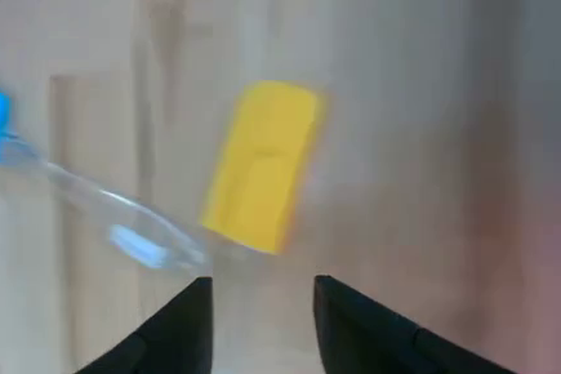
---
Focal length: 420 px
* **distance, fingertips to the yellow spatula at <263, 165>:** 5.9 cm.
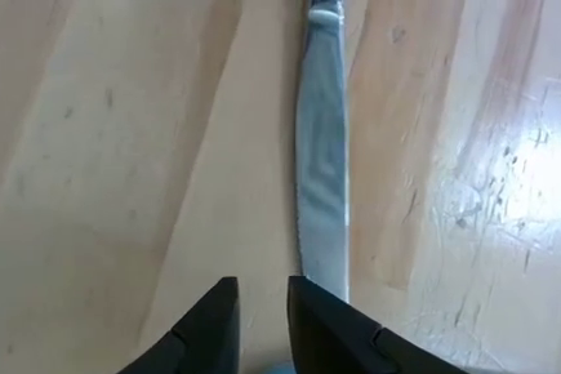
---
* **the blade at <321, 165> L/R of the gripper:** Right.
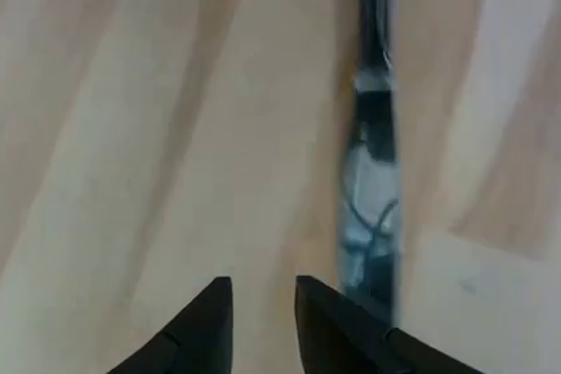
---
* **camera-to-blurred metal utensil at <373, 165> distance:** 14.9 cm.
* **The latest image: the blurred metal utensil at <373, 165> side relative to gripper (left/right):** Right.
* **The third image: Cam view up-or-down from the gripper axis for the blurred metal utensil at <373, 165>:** Up.
